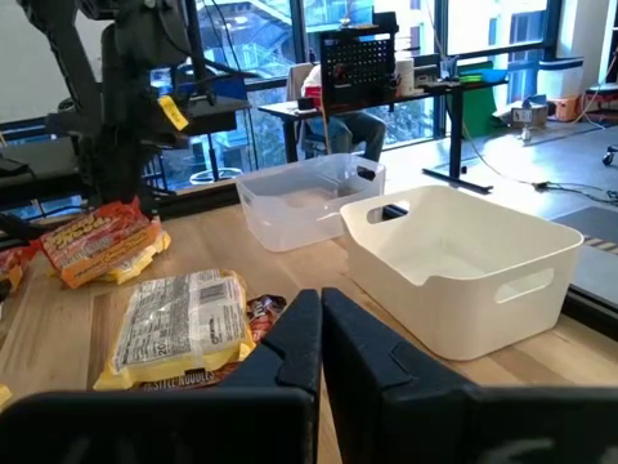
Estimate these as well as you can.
Query: What depth would a depth sensor at the camera report for the point at (358, 248)?
Result: Close to 0.43 meters.
Query: distance the point at (520, 242) and the point at (354, 129)
Result: Approximately 3.29 meters.
Query: Which of these is closer to the viewer: the point at (386, 53) or the point at (98, 370)?
Result: The closer one is the point at (98, 370).
Query: Range to the point at (493, 58)?
Result: Estimated at 4.72 meters.
Query: i need the depth for the point at (354, 129)
Result: Somewhere near 3.56 meters.
Query: Need depth of the point at (492, 120) from the camera.
Result: About 4.72 meters.
Query: Compute the depth of the point at (520, 242) in camera coordinates.
Result: Looks like 0.40 meters.
Query: what is distance between the point at (386, 53) and the point at (492, 120)
Result: Approximately 2.76 meters.
